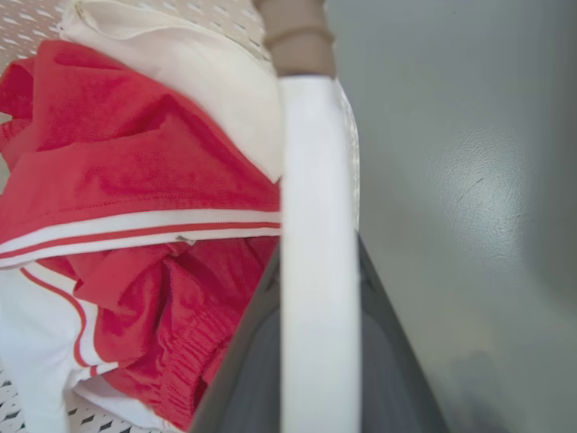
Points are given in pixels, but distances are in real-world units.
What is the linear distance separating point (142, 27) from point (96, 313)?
0.132m

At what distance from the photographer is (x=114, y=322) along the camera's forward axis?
17.5cm

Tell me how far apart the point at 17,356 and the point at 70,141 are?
0.113 metres

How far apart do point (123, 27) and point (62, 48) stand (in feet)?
0.092

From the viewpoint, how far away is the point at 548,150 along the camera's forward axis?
23.0cm

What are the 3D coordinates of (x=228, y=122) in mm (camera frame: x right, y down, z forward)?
(-26, -41, 162)

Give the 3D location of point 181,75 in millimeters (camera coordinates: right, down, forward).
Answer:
(-47, -62, 164)

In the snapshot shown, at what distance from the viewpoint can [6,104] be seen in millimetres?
213

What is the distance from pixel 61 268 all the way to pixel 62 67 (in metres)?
0.092

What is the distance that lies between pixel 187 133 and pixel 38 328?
12.2 centimetres

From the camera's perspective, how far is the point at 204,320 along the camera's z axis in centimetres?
17.0

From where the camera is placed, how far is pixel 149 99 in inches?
6.48

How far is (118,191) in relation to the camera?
0.151 m

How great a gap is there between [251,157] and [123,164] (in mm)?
53

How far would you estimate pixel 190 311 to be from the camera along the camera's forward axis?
0.171 m

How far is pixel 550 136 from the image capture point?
22.8 centimetres

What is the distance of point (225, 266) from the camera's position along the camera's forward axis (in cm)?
17.8

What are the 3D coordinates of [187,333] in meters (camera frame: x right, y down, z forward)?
(-0.045, 0.052, 0.170)
